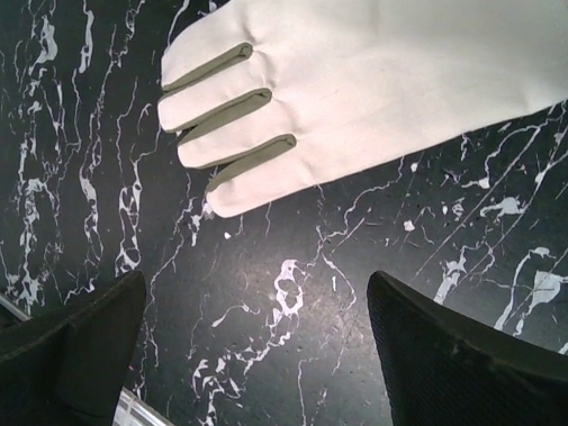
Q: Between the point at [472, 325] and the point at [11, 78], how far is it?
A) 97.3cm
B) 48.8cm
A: B
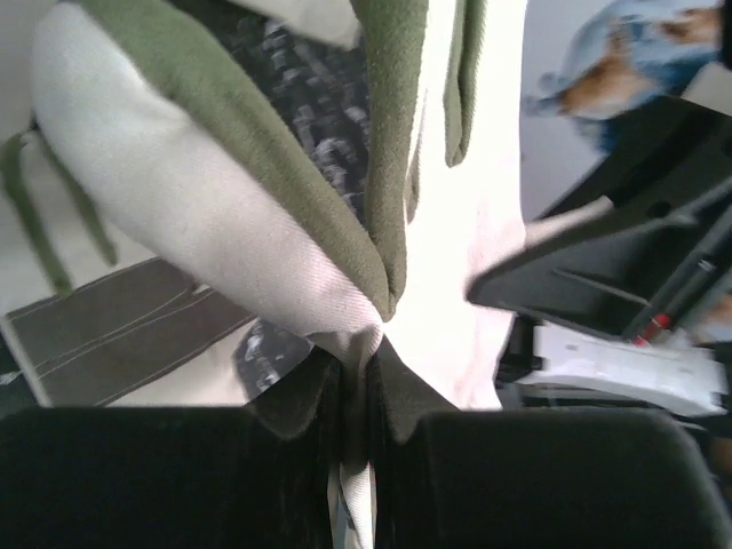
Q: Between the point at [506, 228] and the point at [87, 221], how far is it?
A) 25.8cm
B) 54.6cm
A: A
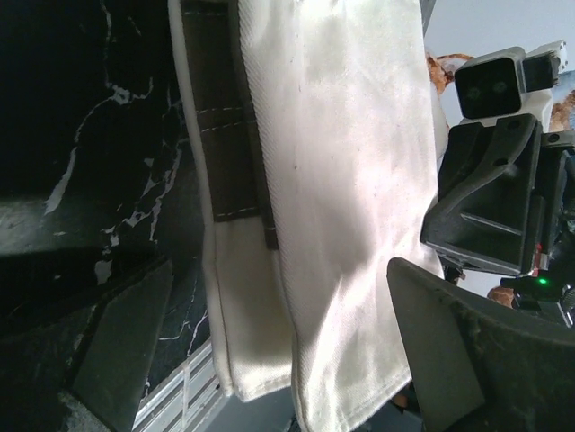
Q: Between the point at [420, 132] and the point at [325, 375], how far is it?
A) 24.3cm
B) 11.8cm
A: B
